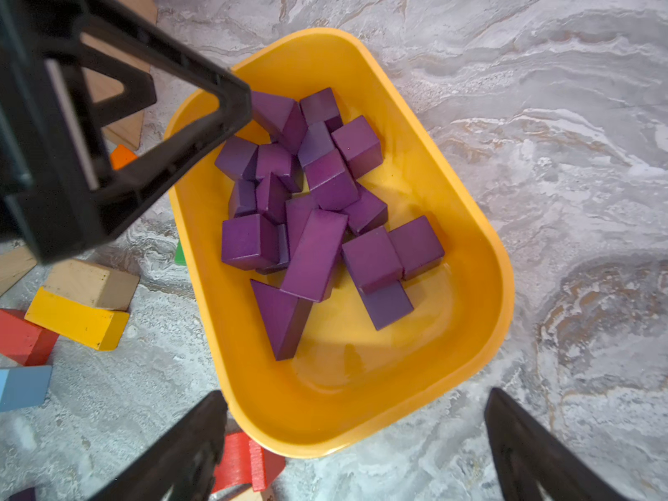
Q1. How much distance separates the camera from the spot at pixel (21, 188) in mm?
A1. 71

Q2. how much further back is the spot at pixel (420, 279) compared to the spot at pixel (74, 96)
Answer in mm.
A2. 131

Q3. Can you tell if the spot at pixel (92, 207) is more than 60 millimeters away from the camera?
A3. Yes.

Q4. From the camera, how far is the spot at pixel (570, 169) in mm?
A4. 202

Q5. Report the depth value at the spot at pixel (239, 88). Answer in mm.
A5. 121

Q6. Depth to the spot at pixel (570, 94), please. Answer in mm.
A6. 216

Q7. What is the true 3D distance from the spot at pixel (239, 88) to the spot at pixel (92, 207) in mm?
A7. 73

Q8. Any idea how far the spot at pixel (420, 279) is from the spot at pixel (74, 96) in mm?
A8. 191

